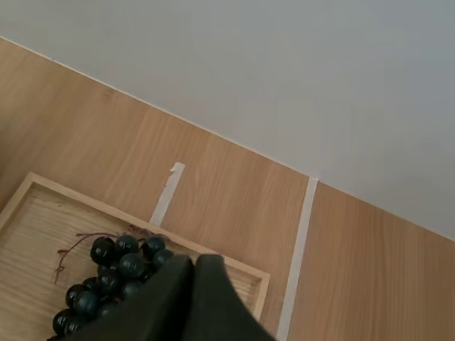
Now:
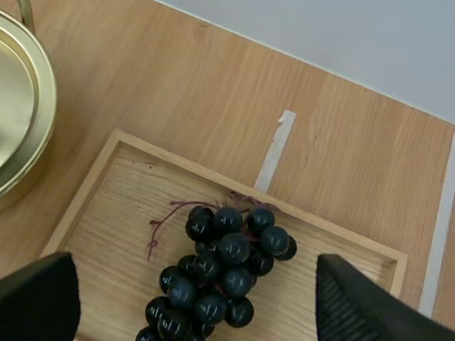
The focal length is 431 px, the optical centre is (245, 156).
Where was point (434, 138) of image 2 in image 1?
[293, 186]
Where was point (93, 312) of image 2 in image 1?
[1, 331]
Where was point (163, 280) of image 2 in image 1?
[69, 296]
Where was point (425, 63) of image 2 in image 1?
[282, 128]
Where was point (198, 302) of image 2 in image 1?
[100, 309]
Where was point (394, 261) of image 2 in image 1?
[259, 279]
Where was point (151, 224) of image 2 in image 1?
[58, 253]
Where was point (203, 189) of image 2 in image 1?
[105, 224]
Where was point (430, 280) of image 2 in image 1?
[289, 296]
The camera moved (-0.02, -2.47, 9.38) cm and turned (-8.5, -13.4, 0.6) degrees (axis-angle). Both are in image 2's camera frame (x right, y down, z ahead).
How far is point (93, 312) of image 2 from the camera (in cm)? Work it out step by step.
In image 1: (1, 331)
Lens distortion: small
Corrected for the turn = (1, 331) rotated by (8.5, 13.4, -0.6) degrees = (129, 250)
Parallax in y = 250 - 312 = -62 px
Pixels from centre = 250 - 156 = 94 px
Depth = (focal length × move down - pixels from centre × move ahead) / parallax = (431 × (-2.47) - 94 × 9.38) / (-62) = (-1064.57 - 881.72) / (-62) = -1946.29 / (-62) = 31.4 cm
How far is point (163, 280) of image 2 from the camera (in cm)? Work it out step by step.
In image 1: (69, 296)
Lens distortion: small
Corrected for the turn = (69, 296) rotated by (8.5, 13.4, -0.6) degrees = (183, 223)
Parallax in y = 223 - 280 = -57 px
Pixels from centre = 223 - 156 = 67 px
Depth = (focal length × move down - pixels from centre × move ahead) / parallax = (431 × (-2.47) - 67 × 9.38) / (-57) = (-1064.57 - 628.46) / (-57) = -1693.03 / (-57) = 29.7 cm
